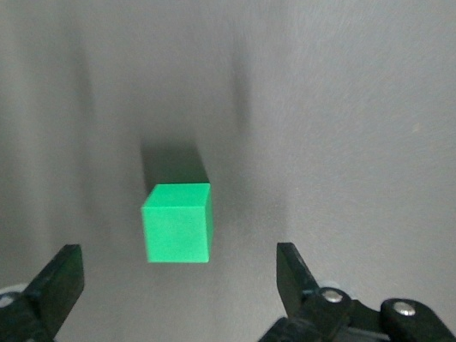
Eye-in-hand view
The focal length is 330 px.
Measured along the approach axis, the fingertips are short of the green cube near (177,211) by 14mm.
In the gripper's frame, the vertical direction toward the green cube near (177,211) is up.
